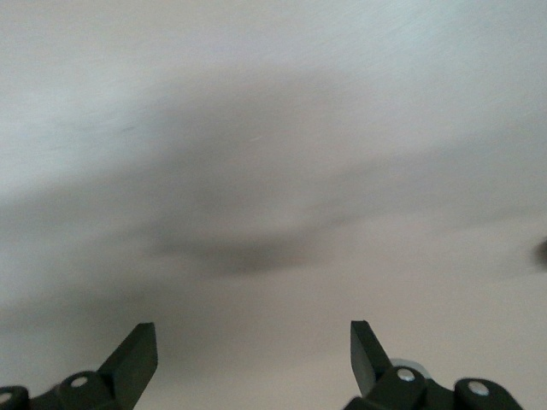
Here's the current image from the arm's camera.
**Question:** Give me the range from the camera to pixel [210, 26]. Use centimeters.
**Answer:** 19.7

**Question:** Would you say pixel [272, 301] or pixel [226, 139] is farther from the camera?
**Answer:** pixel [272, 301]

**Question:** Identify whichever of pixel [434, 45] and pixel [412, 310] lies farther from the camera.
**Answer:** pixel [412, 310]

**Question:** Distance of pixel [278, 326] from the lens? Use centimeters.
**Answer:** 28.7

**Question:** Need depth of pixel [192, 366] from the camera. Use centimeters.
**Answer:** 31.5

